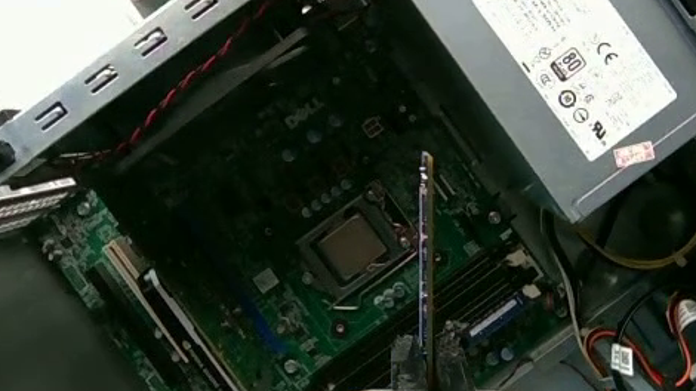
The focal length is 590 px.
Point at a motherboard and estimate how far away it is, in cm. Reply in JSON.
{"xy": [249, 273], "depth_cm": 36.5}
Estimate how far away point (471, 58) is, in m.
0.223
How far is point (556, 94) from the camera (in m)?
0.224
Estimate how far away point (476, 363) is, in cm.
36.2
